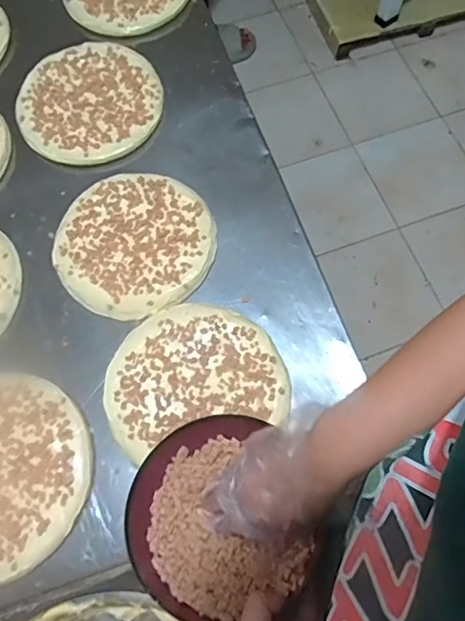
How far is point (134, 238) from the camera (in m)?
0.642
